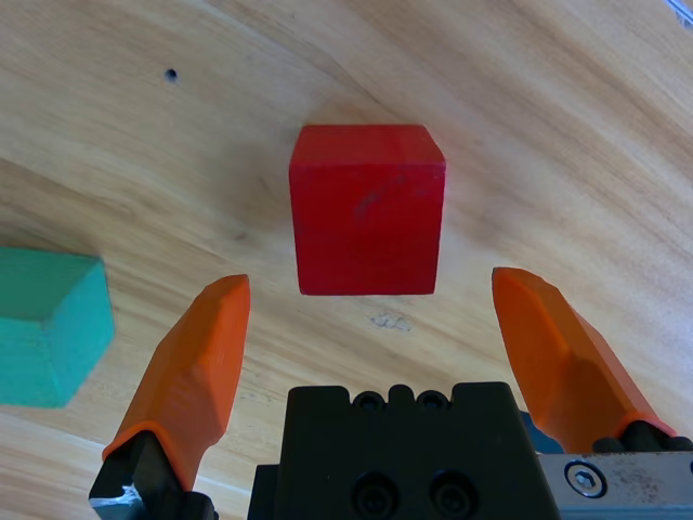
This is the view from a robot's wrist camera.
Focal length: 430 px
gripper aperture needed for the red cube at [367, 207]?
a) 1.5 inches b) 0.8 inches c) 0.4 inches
a) 1.5 inches
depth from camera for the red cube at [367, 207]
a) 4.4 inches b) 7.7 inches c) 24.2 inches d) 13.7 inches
a) 4.4 inches
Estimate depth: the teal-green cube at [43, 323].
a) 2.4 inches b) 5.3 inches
b) 5.3 inches
